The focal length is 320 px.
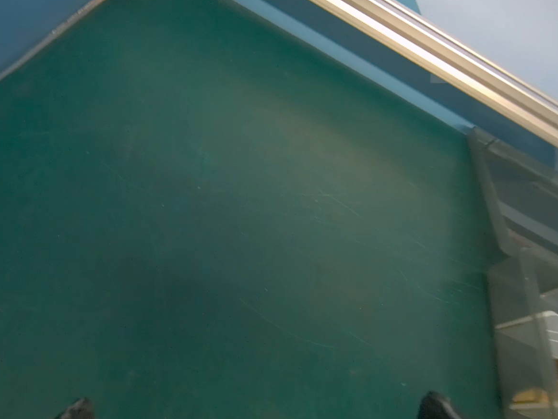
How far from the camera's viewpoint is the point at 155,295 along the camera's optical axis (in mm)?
214

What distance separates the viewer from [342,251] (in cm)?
28.4

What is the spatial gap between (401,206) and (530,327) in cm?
13.5

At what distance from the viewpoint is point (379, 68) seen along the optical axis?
1.370 ft

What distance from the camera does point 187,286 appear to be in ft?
0.74

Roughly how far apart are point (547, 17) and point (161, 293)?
0.46 metres

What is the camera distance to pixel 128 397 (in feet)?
0.61

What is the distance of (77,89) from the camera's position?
25.8cm

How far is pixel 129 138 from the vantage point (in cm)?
25.7

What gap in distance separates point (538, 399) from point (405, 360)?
0.322ft

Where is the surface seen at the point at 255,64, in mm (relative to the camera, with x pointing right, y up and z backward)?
(-26, 149, -353)

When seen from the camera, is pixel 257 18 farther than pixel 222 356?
Yes

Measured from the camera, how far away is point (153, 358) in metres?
0.20

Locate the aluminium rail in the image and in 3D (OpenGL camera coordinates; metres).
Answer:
(377, 21), at (0.105, 0.189, -0.351)

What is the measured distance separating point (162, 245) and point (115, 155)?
0.264 feet

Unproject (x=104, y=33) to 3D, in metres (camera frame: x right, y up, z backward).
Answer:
(-0.166, 0.156, -0.293)

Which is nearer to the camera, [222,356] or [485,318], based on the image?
[222,356]

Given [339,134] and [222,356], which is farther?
[339,134]
